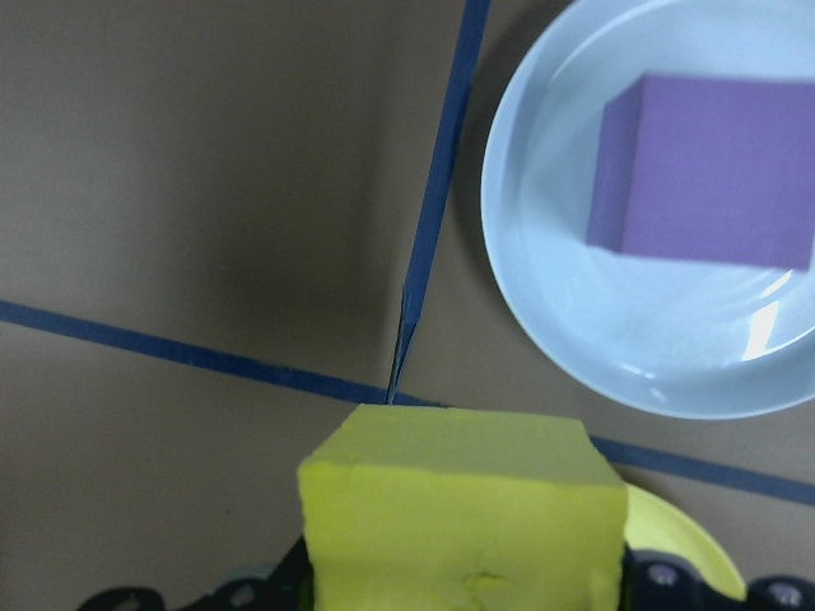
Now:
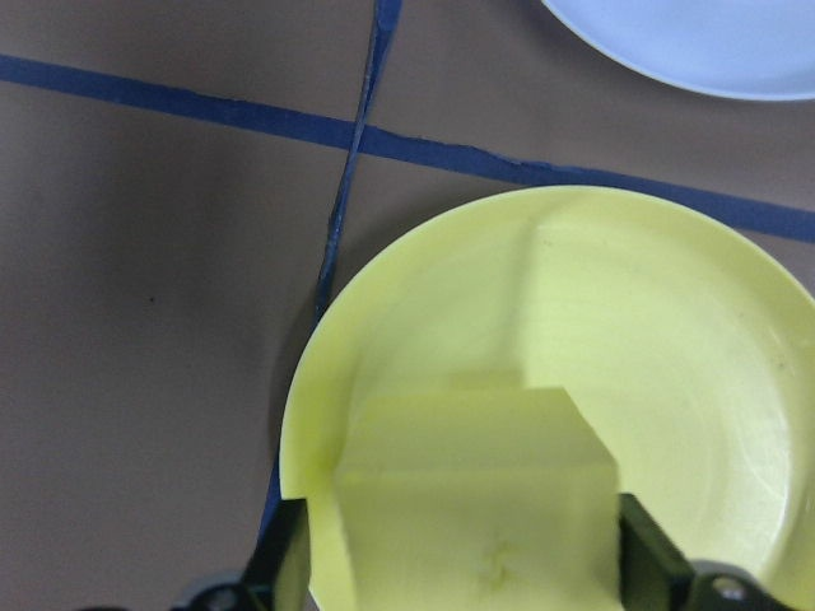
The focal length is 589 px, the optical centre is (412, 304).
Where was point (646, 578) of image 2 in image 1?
on the gripper
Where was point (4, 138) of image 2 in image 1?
[86, 368]
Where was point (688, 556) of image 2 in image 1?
on the gripper
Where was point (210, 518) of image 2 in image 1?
out of view
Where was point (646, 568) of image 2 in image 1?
on the gripper
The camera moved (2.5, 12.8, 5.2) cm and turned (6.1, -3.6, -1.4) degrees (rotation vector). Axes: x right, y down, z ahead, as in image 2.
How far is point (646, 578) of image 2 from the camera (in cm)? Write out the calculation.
Match in image 1: it moves with the camera, so can't triangulate
Estimated depth ≈ 13.3 cm
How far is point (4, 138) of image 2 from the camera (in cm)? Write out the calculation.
Match in image 1: (86, 368)
Lens distortion: small
With the camera's turn undone = (86, 368) rotated by (-6.1, 3.6, 1.4) degrees = (126, 422)
Parallax in y = 422 - 138 = 284 px
Pixels from centre = 422 - 304 = 118 px
Depth = (focal length · move down - pixels from centre · move ahead) / parallax = (589 · 12.8 - 118 · 5.2) / 284 = (7539.2 - 613.6) / 284 = 6925.6 / 284 = 24.4 cm
